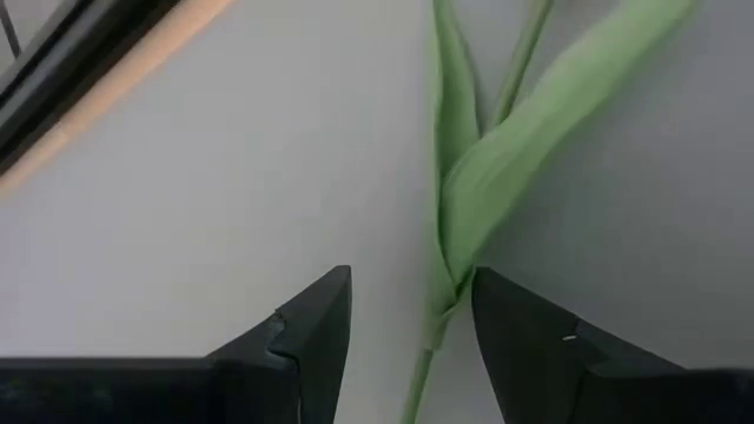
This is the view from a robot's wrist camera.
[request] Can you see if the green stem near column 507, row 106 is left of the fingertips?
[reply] no
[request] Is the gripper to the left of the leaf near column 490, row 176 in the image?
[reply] yes
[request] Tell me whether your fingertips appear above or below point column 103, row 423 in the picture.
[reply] above
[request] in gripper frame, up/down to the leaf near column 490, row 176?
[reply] up by 1.1 inches
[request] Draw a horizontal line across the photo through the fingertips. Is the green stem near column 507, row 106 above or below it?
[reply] above
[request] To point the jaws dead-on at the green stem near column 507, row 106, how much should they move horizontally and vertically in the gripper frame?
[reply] right by 1.0 inches, up by 1.8 inches
